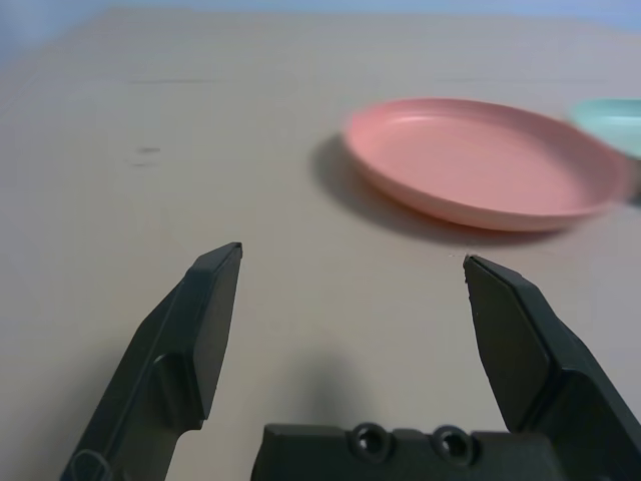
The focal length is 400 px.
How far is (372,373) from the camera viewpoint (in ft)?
0.495

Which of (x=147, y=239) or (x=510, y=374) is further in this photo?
(x=147, y=239)

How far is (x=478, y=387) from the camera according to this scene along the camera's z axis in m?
0.145

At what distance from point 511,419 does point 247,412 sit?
0.287 feet

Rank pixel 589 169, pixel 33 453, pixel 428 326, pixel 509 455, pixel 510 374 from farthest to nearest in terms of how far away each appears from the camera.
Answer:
1. pixel 589 169
2. pixel 428 326
3. pixel 33 453
4. pixel 510 374
5. pixel 509 455

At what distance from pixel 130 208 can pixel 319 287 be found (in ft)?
0.406

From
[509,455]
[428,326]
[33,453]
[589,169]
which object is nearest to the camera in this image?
[509,455]

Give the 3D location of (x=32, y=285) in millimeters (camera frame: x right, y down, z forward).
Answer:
(-134, 20, 183)

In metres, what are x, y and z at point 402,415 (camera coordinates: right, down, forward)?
(0.028, 0.060, 0.137)

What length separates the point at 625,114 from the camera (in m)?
0.326

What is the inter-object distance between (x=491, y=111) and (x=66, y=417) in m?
0.324

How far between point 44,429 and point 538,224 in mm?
228

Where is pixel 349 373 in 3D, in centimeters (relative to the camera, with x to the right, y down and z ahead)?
(1.1, 5.0, 15.1)

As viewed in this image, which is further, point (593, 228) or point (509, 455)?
point (593, 228)

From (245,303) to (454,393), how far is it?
0.095 metres

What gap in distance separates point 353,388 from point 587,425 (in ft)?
0.275

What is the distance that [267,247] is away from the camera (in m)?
0.208

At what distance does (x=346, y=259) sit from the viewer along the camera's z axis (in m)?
0.202

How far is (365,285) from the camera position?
0.188 meters

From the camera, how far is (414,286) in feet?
0.612

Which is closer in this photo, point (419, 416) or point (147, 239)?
point (419, 416)

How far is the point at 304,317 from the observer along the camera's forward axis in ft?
0.570

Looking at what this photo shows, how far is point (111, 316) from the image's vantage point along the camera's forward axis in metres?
0.168
